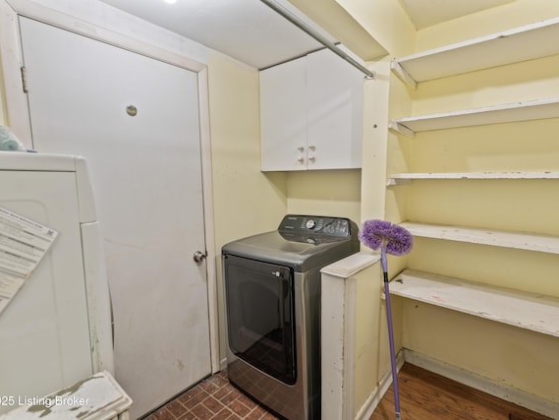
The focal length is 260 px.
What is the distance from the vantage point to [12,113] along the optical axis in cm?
119

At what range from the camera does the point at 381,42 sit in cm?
133

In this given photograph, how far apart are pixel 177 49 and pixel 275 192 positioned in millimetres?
1264

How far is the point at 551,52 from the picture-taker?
128 centimetres

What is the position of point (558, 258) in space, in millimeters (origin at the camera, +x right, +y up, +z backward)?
(1529, -263, -1356)

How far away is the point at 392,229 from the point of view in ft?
4.43

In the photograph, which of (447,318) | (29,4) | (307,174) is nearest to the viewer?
(29,4)

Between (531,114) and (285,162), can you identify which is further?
(285,162)

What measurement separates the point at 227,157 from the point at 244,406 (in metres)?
1.70

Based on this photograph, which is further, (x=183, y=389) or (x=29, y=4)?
(x=183, y=389)

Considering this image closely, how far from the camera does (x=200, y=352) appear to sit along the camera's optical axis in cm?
194

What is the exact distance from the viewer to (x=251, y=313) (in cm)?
170

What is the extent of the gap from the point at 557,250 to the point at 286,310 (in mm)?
1296

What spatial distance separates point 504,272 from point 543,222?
356mm

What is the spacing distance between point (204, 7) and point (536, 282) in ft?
7.88

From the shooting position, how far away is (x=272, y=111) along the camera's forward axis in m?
2.15

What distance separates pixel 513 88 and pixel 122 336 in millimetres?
2650

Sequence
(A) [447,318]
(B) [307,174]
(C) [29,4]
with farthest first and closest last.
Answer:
(B) [307,174] > (A) [447,318] > (C) [29,4]

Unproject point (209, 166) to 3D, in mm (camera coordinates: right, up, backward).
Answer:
(-489, 309, -1907)

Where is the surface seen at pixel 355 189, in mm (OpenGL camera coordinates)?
(615, 166, -2079)

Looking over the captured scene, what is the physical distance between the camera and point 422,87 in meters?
1.74

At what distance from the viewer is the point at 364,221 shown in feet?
5.12
